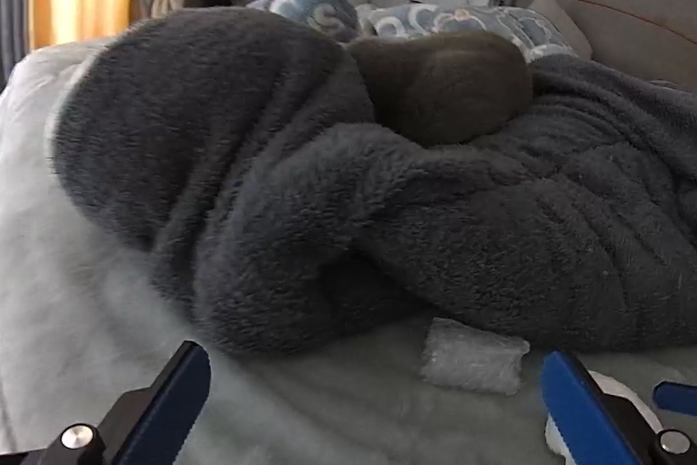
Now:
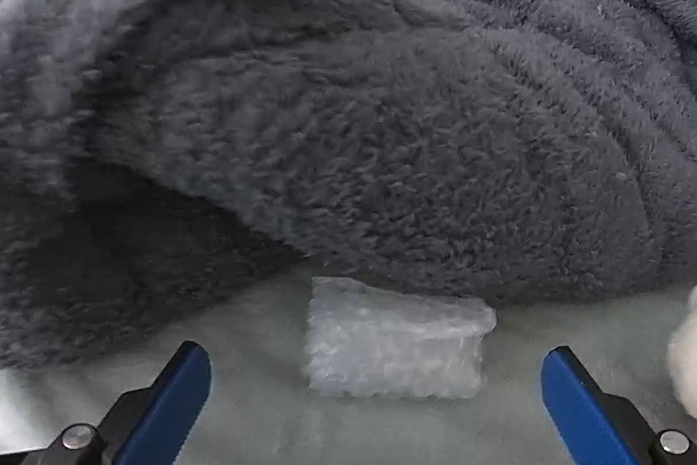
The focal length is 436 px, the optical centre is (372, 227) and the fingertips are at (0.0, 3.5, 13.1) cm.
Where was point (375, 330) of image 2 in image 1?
[466, 346]
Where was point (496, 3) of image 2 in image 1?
[542, 157]
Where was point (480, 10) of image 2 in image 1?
[531, 163]
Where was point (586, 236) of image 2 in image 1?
[582, 307]
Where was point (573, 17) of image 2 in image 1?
[591, 167]
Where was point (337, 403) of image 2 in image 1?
[438, 389]
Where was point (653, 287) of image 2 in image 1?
[634, 348]
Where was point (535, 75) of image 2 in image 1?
[560, 214]
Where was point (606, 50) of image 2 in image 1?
[610, 191]
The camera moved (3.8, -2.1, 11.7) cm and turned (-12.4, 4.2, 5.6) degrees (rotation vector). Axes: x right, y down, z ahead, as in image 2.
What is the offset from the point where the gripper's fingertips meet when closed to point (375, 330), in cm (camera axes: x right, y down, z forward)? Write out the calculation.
In image 1: (466, 346)
Lens distortion: small
Without the rotation = (466, 346) rotated by (12.4, -4.2, -5.6) degrees = (437, 240)
Parallax in y = 240 - 330 = -90 px
Pixels from centre = 240 - 227 = 13 px
Depth = (focal length · move down - pixels from centre · move ahead) / parallax = (436 · (-2.1) - 13 · 11.7) / (-90) = (-915.6 - 152.1) / (-90) = -1067.7 / (-90) = 11.9 cm
Right of the camera = (x - centre x) · depth / focal length = (375 - 372) · 11.9 / 436 = 0.1 cm
Down from the camera = (y - centre y) · depth / focal length = (330 - 227) · 11.9 / 436 = 2.8 cm
From the fingertips = (right, down, depth) - fingertips = (0.1, 2.8, 11.9) - (0.0, 3.5, 13.1) = (0.1, -0.7, -1.2) cm
Between the fingers? yes
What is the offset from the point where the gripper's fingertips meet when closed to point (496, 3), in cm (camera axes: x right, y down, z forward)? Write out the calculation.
In image 1: (542, 157)
Lens distortion: too large to triangulate
Estimated depth ≈ 20.3 cm
Right of the camera ≈ 6.6 cm
Down from the camera ≈ -11.9 cm
From the fingertips = (right, down, depth) - fingertips = (6.6, -11.9, 20.3) - (0.0, 3.5, 13.1) = (6.6, -15.4, 7.2) cm
Between the fingers? no
